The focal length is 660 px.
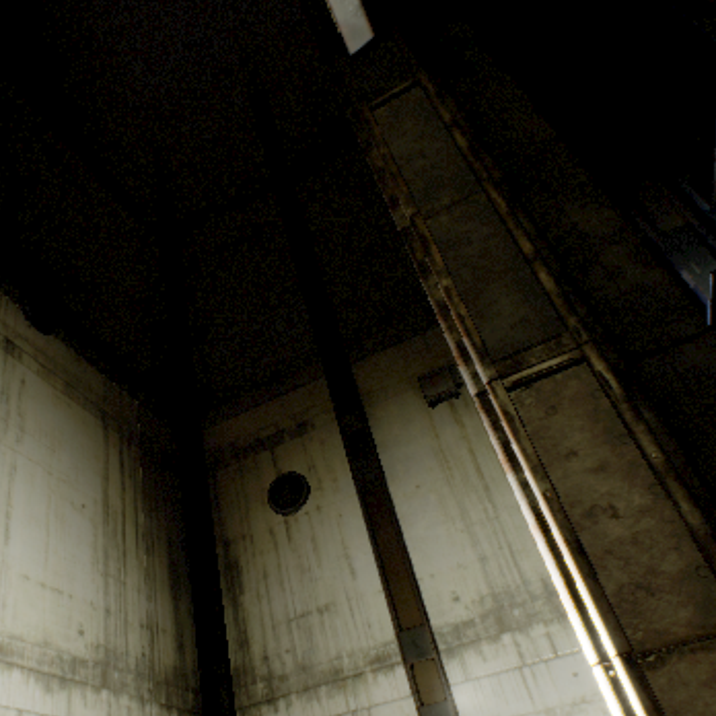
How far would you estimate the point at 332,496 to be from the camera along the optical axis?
37.7ft

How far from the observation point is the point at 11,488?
790 centimetres

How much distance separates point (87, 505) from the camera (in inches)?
367

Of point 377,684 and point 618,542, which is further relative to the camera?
point 377,684

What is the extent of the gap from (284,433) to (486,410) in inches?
360

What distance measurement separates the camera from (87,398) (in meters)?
10.6

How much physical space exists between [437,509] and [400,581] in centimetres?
130

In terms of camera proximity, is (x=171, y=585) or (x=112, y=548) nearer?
(x=112, y=548)

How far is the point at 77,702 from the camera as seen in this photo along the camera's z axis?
24.2 feet

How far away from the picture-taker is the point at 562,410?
12.0 feet

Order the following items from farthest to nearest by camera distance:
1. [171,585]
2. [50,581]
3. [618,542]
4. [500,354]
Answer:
[171,585]
[50,581]
[500,354]
[618,542]

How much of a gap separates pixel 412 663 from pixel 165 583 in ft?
13.7

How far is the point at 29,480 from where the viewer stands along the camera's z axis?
27.3 ft

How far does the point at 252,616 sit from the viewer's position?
1073 cm

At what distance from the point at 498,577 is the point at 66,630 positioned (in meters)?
6.10

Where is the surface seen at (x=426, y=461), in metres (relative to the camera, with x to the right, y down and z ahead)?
(1.07, 1.79, 11.27)

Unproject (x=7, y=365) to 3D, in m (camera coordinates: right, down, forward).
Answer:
(-5.15, 0.12, 8.93)

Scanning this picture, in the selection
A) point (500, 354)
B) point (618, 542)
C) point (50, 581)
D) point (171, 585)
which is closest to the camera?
point (618, 542)

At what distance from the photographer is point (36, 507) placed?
8.20 meters

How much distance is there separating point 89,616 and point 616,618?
7.53 meters

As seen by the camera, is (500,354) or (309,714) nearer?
(500,354)

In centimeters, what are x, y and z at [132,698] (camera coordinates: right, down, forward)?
(-312, 476, 840)

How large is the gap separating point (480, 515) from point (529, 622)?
1.70 metres
